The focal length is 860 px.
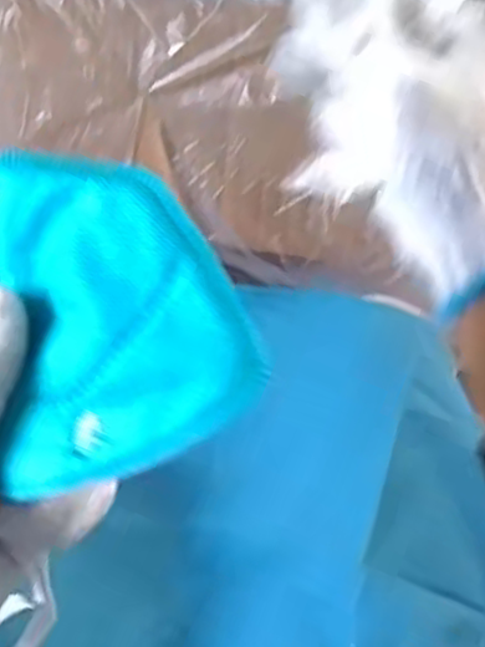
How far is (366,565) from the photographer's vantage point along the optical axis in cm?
50.4

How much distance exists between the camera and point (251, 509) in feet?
1.826

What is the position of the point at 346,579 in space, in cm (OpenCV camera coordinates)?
(6.0, 14.6, 51.4)

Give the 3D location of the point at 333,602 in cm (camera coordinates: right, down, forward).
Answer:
(5.2, 15.7, 50.9)

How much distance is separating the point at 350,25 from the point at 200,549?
34.5 cm

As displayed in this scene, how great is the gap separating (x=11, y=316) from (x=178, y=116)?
1.286ft

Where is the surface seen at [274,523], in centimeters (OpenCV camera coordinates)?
(2.0, 12.2, 54.9)

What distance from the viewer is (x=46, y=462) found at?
25.9 cm

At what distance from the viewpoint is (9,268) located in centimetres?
27.2

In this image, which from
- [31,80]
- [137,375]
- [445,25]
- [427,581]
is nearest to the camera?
[137,375]

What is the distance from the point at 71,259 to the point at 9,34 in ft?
1.334

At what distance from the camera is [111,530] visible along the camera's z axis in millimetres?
525

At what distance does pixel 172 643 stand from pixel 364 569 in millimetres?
125

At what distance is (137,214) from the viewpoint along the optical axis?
9.82 inches

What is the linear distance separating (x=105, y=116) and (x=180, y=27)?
0.093 metres

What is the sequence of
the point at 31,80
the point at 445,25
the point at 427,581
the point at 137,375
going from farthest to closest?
the point at 31,80 > the point at 427,581 > the point at 445,25 > the point at 137,375

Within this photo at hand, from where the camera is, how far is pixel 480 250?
32.5 cm

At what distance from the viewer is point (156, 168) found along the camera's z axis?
647 millimetres

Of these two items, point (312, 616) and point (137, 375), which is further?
point (312, 616)

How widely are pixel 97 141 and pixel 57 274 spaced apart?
0.402 metres

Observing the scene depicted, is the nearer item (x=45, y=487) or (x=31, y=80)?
(x=45, y=487)

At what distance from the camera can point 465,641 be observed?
0.495 meters

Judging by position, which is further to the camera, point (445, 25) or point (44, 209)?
point (445, 25)
